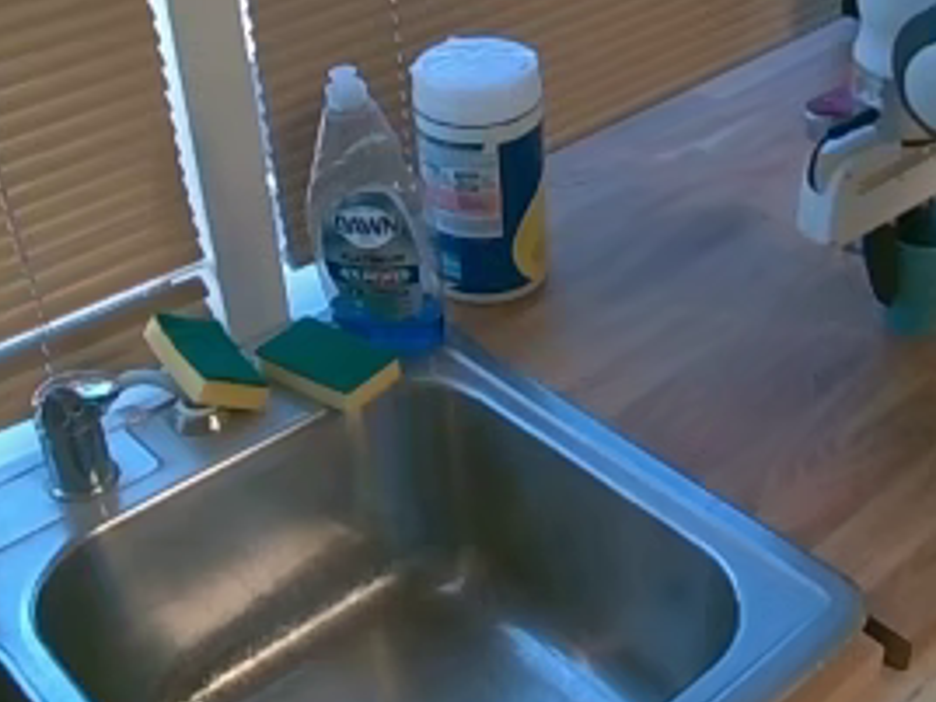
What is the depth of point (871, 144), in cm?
101.8
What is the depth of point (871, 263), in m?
1.12
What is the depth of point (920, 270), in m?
1.14
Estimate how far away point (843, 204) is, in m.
1.02
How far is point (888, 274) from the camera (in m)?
1.11
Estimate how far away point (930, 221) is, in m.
1.11
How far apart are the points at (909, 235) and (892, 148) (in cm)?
12.1
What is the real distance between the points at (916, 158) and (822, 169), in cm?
9.2
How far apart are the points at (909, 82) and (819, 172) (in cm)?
14.2
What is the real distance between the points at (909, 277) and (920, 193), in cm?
9.5
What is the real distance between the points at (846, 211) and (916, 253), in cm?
12.8
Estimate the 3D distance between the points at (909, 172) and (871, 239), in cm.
7.0
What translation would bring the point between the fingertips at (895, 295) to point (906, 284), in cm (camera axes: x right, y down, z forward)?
0.9, -0.9, 0.0
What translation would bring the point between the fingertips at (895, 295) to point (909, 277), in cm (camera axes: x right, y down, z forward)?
1.0, -1.5, -0.6
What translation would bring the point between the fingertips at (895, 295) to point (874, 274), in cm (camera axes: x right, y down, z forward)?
-2.2, -1.8, -2.6
